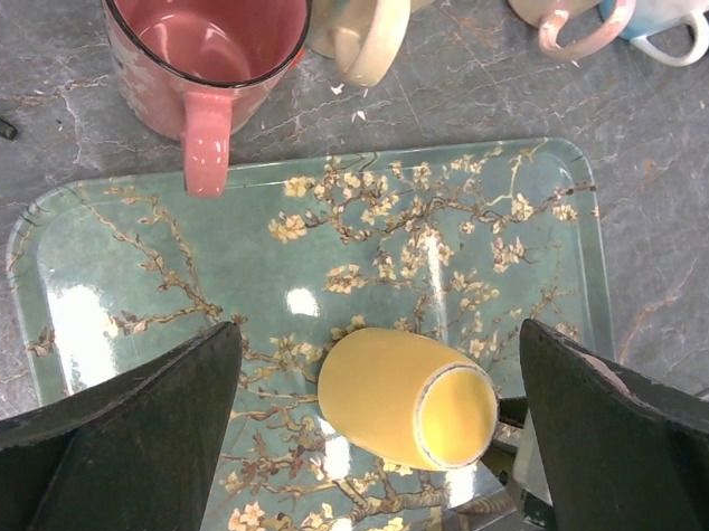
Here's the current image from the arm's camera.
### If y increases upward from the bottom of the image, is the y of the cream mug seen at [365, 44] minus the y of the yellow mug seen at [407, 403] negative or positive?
positive

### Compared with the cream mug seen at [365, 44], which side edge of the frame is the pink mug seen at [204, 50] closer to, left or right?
left

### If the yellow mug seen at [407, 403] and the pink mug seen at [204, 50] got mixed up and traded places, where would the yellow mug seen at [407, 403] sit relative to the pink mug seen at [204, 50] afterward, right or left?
left

